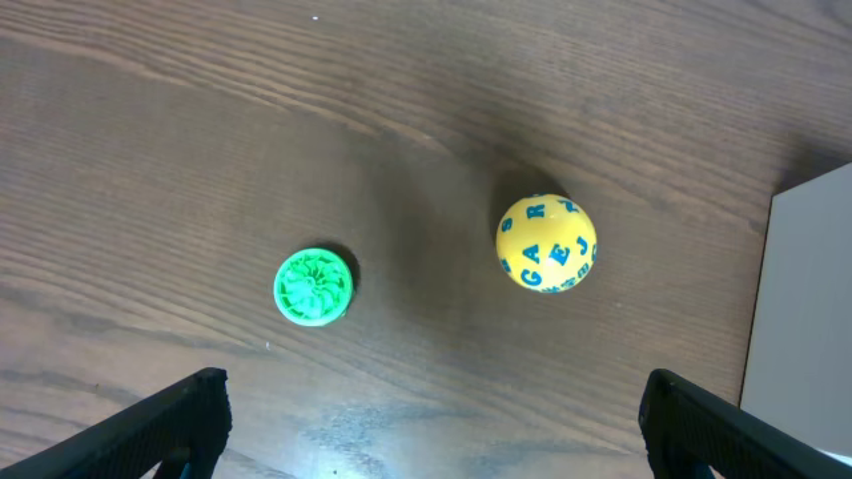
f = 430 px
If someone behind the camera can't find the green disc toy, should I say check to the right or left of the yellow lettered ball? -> left
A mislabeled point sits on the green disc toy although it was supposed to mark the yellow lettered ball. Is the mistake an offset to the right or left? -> left
